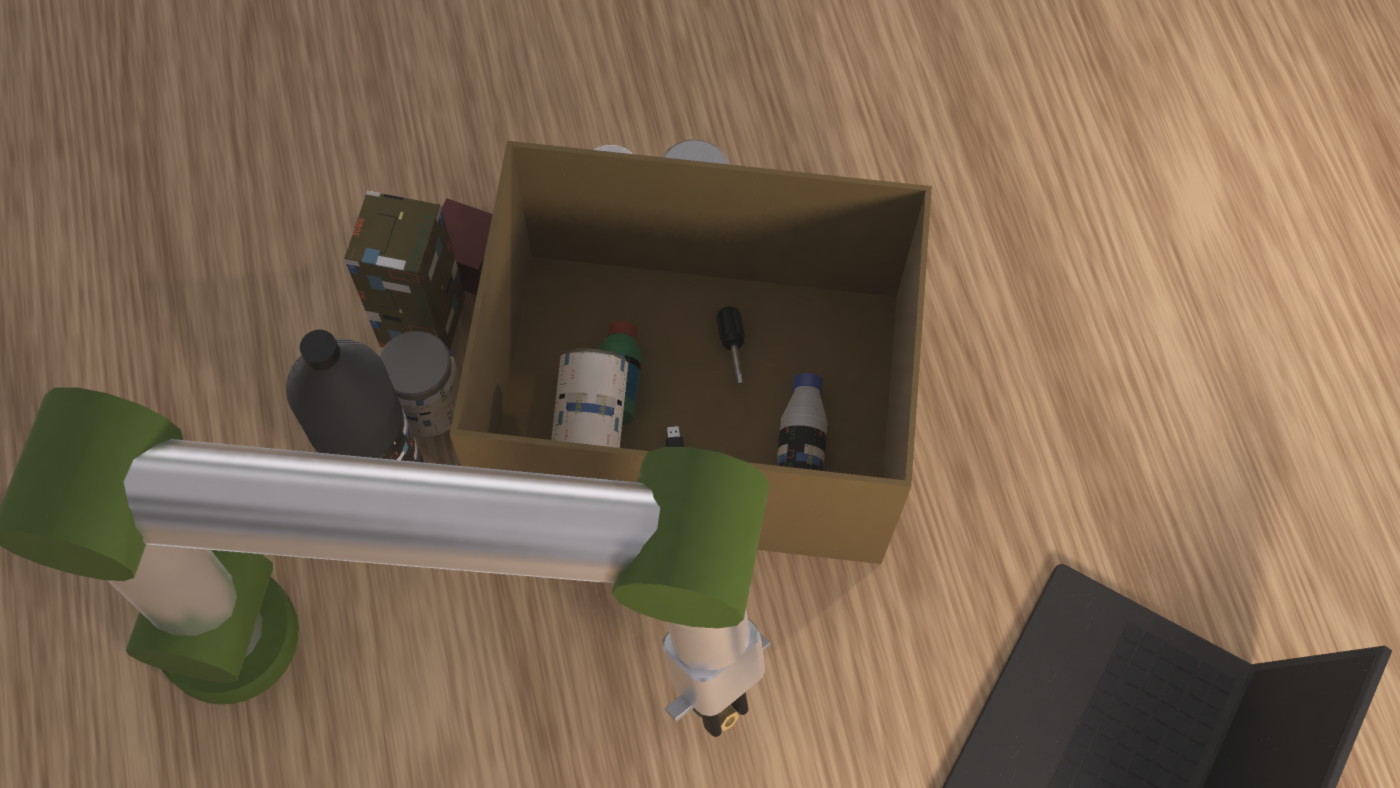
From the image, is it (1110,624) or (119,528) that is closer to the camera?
(119,528)

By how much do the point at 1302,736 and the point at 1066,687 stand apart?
220 mm

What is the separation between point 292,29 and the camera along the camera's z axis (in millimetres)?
1801

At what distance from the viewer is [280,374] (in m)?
1.63

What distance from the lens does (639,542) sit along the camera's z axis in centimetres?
114.8

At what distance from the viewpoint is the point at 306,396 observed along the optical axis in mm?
1338

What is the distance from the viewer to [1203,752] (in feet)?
4.83

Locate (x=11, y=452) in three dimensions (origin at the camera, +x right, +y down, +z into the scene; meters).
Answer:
(-0.693, 0.059, 1.592)

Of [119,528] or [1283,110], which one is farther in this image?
[1283,110]

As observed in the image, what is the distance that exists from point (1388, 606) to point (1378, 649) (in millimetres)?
229

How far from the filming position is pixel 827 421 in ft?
5.29

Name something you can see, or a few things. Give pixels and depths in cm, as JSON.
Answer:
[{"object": "nut", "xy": [728, 717], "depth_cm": 139.9}, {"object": "jar", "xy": [423, 380], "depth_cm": 151.5}]

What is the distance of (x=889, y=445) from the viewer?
155.3cm

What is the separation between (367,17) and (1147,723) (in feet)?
3.73

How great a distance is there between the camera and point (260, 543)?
3.672ft

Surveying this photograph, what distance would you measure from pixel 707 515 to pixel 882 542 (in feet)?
1.27

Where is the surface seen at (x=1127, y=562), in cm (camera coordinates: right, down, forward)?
(42.1, 16.6, 155.9)

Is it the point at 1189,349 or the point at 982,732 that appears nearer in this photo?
the point at 982,732
